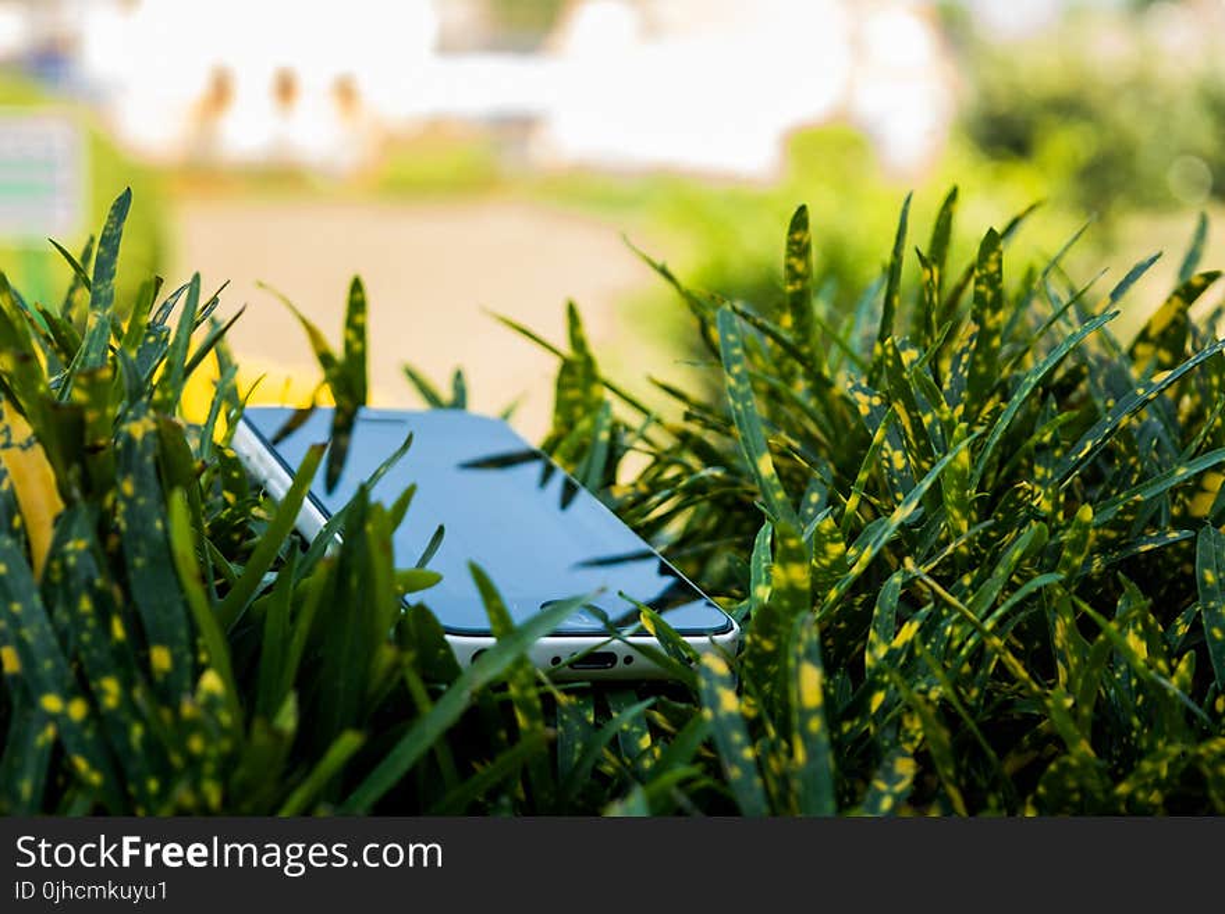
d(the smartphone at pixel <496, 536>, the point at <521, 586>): 1.1 inches
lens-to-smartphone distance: 20.3 inches
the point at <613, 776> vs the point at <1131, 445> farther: the point at <1131, 445>
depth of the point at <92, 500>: 15.5 inches
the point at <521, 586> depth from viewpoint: 19.3 inches
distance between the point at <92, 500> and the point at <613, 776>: 4.5 inches
